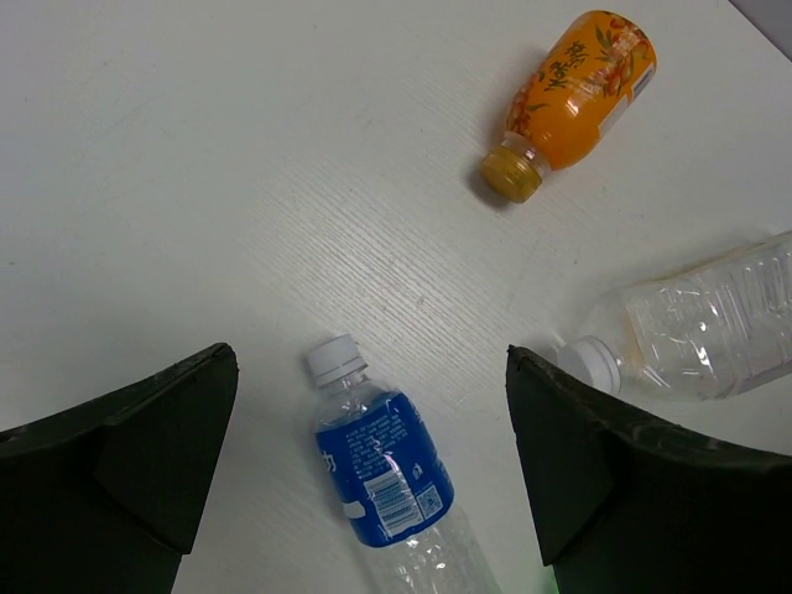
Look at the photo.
[request] A hand reaching in from which edge of the photo is less likely to knock the small bottle at 702,333, right or left?
1. left
2. right
[reply] 1. left
[request] If the small bottle at 702,333 and the white cap at 334,359 traded places in a tray, with the small bottle at 702,333 moving to where the white cap at 334,359 is, which way in the image would the small bottle at 702,333 move, right or left?
1. left
2. right
[reply] 1. left
